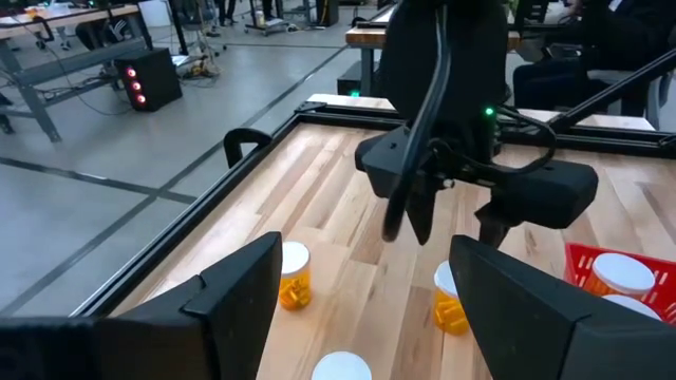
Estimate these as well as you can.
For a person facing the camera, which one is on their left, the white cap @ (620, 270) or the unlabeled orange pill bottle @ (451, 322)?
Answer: the white cap
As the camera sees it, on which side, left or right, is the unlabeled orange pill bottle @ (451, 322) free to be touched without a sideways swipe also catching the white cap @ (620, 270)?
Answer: left
